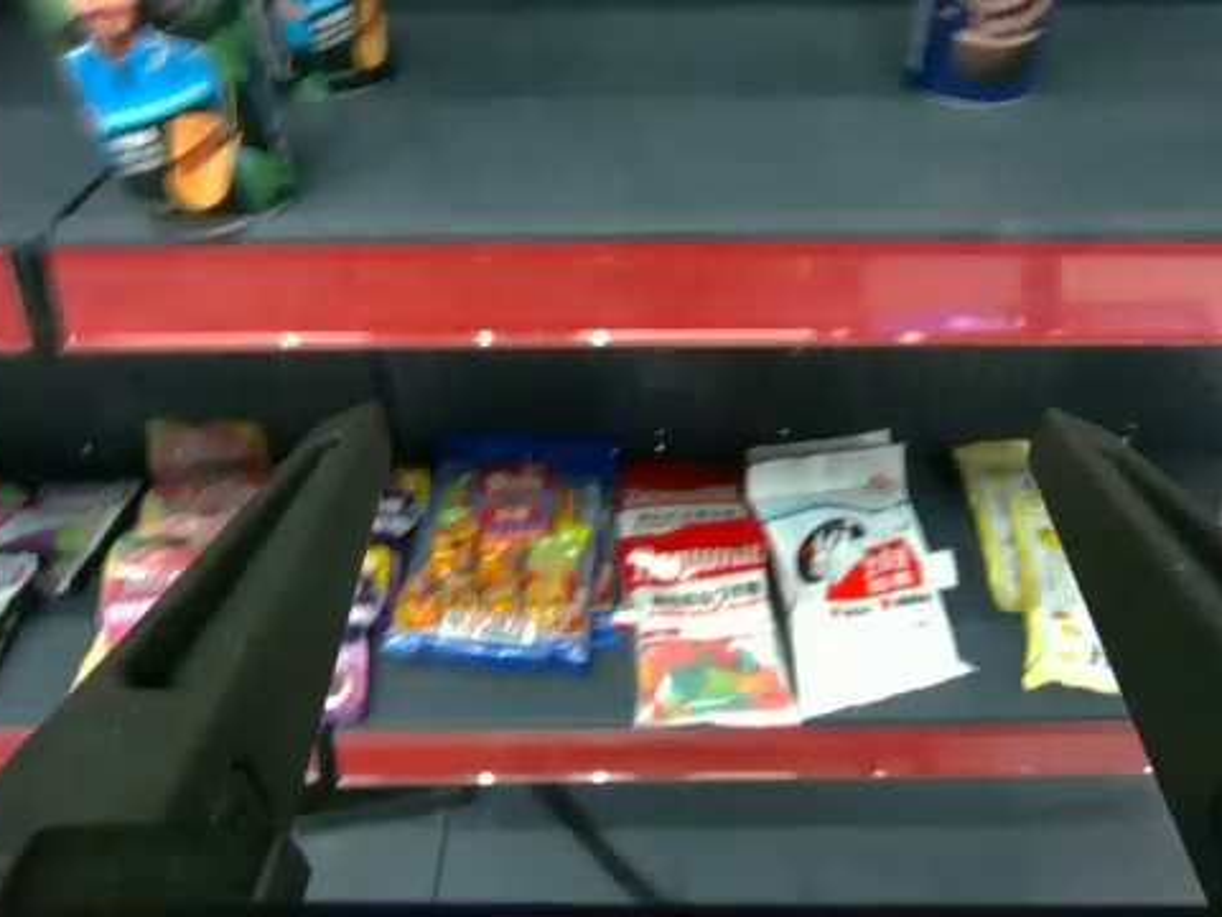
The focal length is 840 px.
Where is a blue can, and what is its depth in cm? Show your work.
Location: (973, 52)
Endpoints: (910, 52), (1037, 52)
Apparent span = 1037 − 910 = 127 px
True span ≈ 6.2 cm
Depth = focal length × true span / apparent span = 840 × 6.2 / 127 = 41.0 cm
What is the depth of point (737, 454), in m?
0.810
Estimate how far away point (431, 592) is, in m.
0.668
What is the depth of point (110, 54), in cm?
28.9
